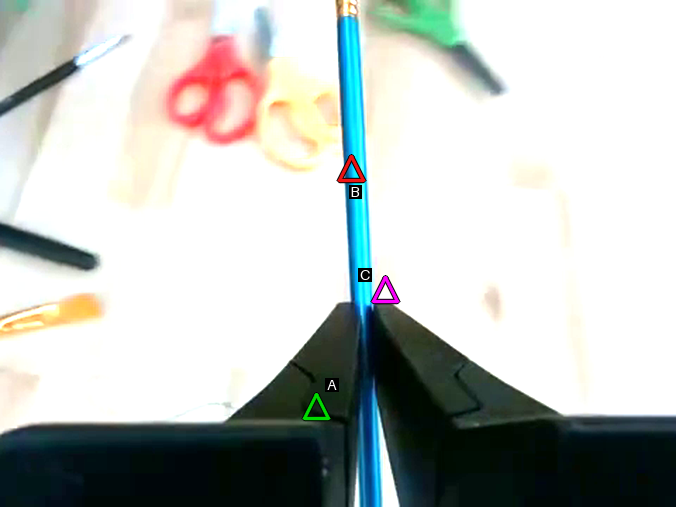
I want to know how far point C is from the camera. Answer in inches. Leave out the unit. 10
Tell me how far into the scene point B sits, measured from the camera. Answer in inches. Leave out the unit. 5
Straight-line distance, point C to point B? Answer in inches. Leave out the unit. 5
